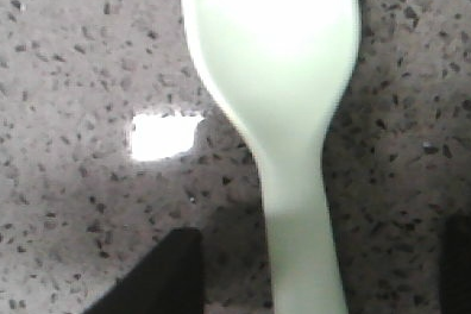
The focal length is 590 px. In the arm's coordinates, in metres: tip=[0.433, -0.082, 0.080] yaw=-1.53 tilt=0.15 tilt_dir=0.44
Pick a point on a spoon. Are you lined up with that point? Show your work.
Spoon: pixel (270, 10)
Where the gripper would land: (321, 259)
Offset right in the image: about -0.010 m
Offset up in the image: about 0.050 m
Image right, in the arm's axes = (cos(yaw), sin(yaw)) = (cos(-1.53), sin(-1.53)) = (0.041, -0.999)
Image up, in the arm's axes = (-sin(yaw), cos(yaw)) = (0.999, 0.041)
Move = offset right * image right + offset up * image up = -0.010 * (0.041, -0.999) + 0.050 * (0.999, 0.041) = (0.050, 0.012) m
Goal = tip + move = (0.433, -0.082) + (0.050, 0.012) = (0.483, -0.070) m
Length of the move = sqrt(0.050^2 + 0.012^2) = 0.051 m
Lined up (within 0.02 m)? 0.051 >= 0.02, so no
